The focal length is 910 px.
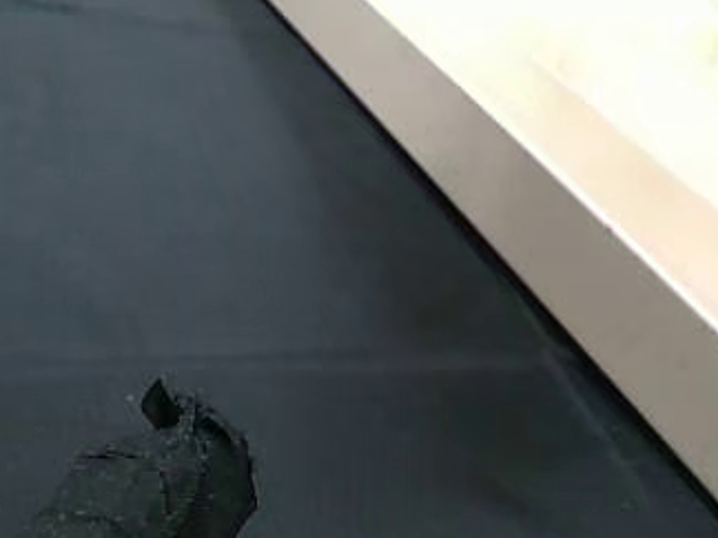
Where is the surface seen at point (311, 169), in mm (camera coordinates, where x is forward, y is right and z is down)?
(296, -14, -32)

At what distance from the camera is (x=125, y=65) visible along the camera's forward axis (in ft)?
1.062

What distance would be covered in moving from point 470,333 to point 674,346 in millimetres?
55

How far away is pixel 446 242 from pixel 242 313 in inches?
3.05

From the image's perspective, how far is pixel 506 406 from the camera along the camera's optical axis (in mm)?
221

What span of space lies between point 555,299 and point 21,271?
0.138 m

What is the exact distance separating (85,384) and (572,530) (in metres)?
0.110

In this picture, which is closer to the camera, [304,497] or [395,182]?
[304,497]

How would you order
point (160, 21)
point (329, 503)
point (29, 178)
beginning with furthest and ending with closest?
1. point (160, 21)
2. point (29, 178)
3. point (329, 503)

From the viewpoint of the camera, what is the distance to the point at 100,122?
0.951 ft

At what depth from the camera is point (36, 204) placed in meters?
0.249

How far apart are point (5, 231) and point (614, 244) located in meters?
0.153

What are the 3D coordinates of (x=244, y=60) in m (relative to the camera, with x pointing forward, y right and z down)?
(0.352, -0.042, -0.078)

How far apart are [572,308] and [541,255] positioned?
0.019 metres

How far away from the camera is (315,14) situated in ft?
1.207

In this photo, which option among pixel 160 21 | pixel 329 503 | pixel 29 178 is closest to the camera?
pixel 329 503

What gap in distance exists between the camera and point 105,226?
247 mm

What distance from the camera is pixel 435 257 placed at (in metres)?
0.270

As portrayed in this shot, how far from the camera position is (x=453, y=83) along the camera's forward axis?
0.288m

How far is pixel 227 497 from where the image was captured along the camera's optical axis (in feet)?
0.307

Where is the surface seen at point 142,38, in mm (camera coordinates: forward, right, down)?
(346, -77, -83)

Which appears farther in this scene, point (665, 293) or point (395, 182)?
point (395, 182)

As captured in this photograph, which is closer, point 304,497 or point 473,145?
point 304,497
